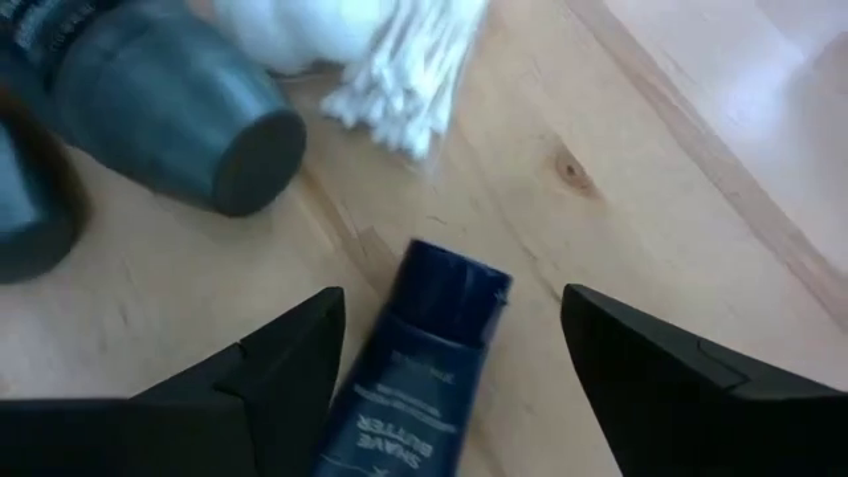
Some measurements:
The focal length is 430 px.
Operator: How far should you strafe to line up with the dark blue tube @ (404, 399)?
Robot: left by 0.014 m
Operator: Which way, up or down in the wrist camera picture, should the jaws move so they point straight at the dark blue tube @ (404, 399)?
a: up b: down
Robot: b: down
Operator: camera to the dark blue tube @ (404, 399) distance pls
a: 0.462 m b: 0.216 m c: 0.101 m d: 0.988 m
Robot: c: 0.101 m
